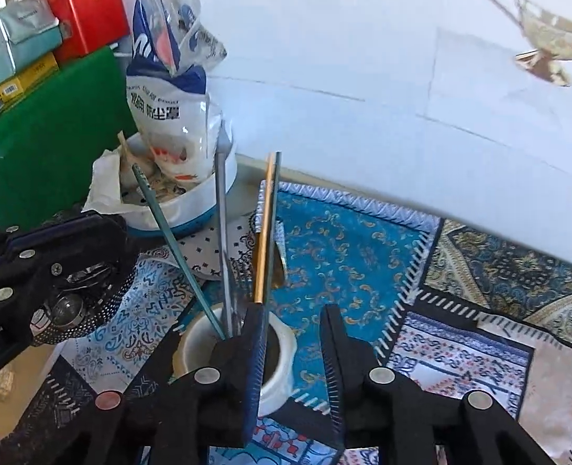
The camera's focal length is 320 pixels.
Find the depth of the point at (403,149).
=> 12.6 in from the camera.
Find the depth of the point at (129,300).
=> 14.8 in from the camera.
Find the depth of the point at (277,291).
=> 14.6 in from the camera.
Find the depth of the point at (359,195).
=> 15.9 in from the camera.
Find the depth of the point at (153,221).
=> 13.4 in from the camera.
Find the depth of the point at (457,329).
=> 12.3 in from the camera.
